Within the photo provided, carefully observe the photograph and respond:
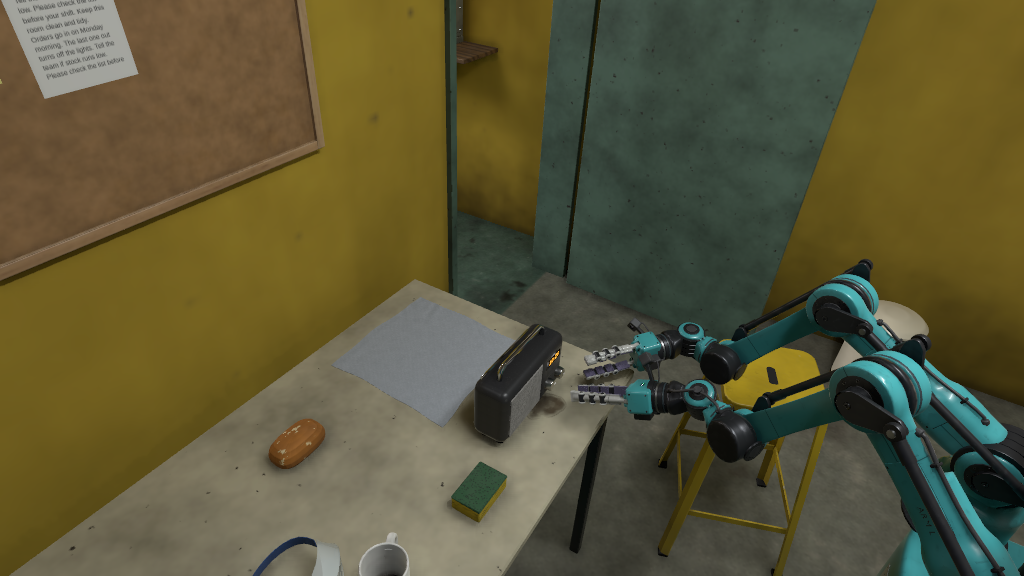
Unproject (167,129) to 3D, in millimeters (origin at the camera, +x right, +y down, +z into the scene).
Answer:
(-619, -285, 1079)

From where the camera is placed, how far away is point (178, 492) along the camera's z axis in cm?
115.7

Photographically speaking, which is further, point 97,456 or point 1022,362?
point 1022,362

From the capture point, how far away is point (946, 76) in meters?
2.139

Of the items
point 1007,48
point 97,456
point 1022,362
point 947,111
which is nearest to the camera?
point 97,456

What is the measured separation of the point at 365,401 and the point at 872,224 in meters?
2.216

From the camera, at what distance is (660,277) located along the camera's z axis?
9.057ft

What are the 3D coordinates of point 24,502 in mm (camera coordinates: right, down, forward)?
(-892, 393, 1099)

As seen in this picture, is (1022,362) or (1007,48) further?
(1022,362)

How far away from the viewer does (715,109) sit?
227.5 cm

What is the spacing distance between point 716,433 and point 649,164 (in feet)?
5.329

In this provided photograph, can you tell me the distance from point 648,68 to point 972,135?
1190mm

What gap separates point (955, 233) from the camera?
2.357 metres

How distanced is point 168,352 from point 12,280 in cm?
33.9

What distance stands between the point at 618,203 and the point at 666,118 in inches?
17.59

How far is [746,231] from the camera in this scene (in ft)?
7.975

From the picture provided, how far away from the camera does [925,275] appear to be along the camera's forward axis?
97.89 inches

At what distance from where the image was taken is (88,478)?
47.03 inches

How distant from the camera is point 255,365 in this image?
1.483 meters

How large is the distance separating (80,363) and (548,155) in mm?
2126

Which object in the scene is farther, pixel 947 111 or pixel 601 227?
pixel 601 227

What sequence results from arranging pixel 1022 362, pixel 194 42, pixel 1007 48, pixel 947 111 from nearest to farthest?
pixel 194 42 → pixel 1007 48 → pixel 947 111 → pixel 1022 362

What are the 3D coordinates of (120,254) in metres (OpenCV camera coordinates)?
(-0.715, -0.061, 1.097)
